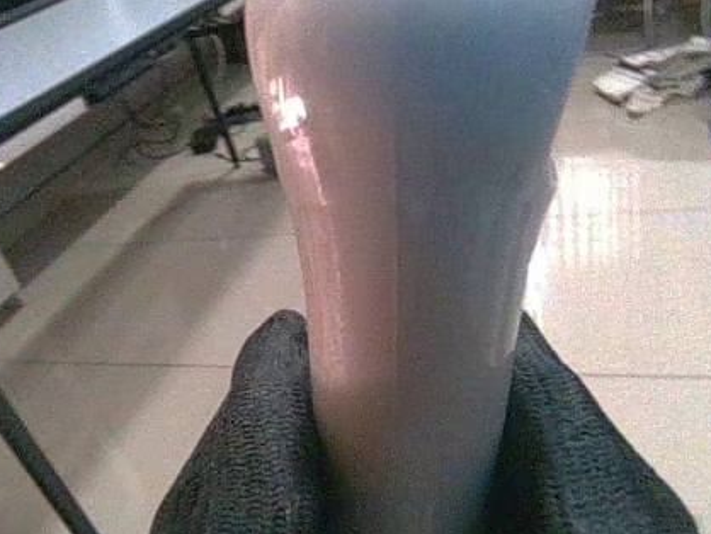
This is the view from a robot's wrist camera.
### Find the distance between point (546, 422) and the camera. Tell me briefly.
69 mm, roughly.

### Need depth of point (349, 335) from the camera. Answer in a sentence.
The depth is 62 mm.

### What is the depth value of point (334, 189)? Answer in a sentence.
That's 58 mm.

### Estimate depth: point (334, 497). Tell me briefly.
Around 71 mm.

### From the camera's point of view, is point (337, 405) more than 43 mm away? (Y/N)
Y

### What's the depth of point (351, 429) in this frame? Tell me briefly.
Roughly 66 mm.

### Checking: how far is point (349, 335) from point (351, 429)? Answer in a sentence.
That's roughly 10 mm.

